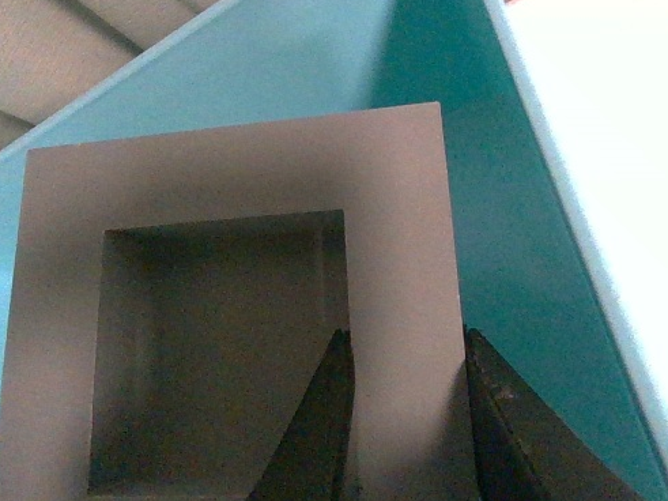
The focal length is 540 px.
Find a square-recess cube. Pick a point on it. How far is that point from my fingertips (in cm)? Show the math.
Where the fingertips would meet: at (382, 342), depth ≈ 10.0 cm
Square-recess cube: at (192, 264), depth ≈ 11.3 cm
Ahead = object depth - fingertip depth = 11.3 - 10.0 = 1.3 cm
Right of the fingertips ≈ -3.9 cm
Down from the fingertips ≈ -1.3 cm
Total distance = sqrt(ahead^2 + right^2 + down^2) = sqrt(1.3^2 + (-3.9)^2 + (-1.3)^2) = 4.3 cm
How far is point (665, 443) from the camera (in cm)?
8.0
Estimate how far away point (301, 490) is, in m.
0.064
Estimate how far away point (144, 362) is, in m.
0.108
